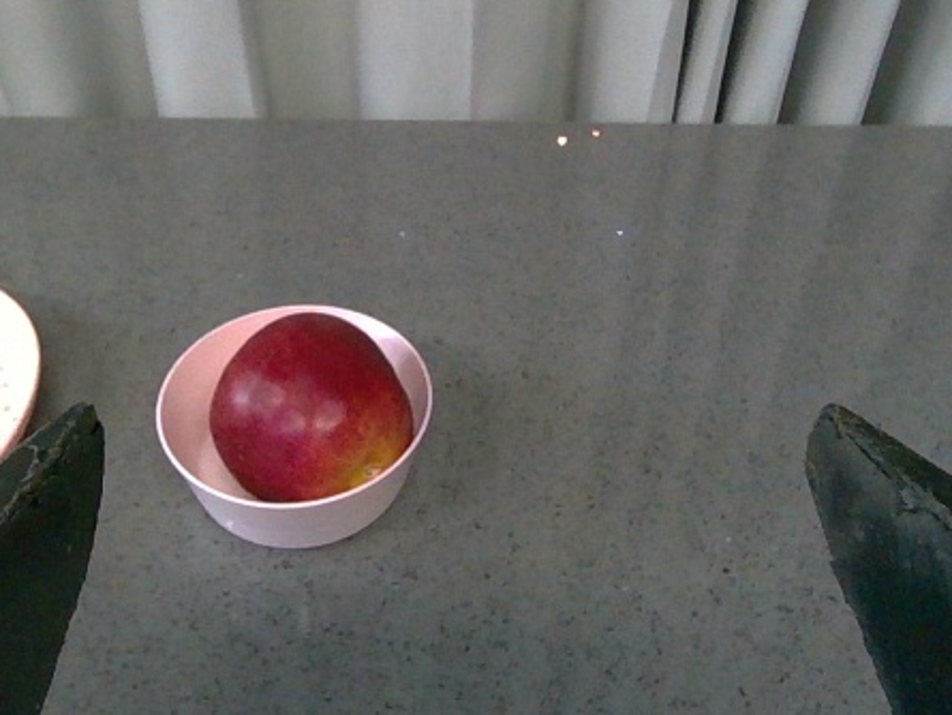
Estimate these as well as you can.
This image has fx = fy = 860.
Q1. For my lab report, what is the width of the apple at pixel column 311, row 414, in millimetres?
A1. 82 mm

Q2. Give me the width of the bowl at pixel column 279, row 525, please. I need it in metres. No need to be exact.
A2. 0.12 m

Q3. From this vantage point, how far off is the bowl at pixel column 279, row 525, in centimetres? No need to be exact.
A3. 35 cm

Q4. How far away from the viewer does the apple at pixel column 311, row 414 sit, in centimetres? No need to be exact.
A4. 34 cm

